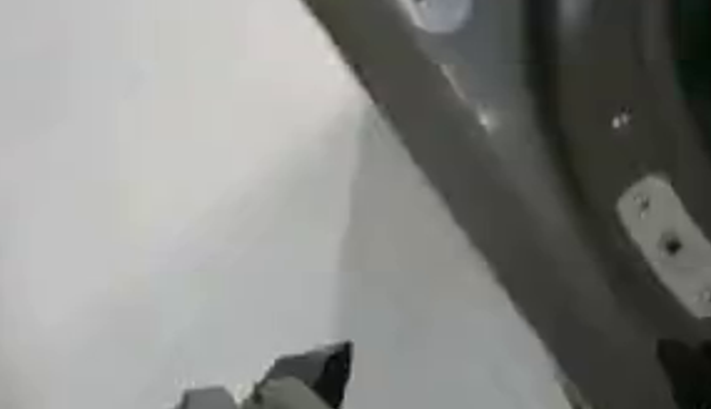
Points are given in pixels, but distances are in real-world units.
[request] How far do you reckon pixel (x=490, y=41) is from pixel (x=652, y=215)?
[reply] 138 mm
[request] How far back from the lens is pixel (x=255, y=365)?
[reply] 1324 mm
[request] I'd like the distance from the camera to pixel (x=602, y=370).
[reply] 470 mm
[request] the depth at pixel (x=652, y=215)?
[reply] 456 mm
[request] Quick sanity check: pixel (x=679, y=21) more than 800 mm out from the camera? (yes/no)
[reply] no
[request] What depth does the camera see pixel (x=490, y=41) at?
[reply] 469 mm
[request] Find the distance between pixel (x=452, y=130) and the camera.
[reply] 481 mm
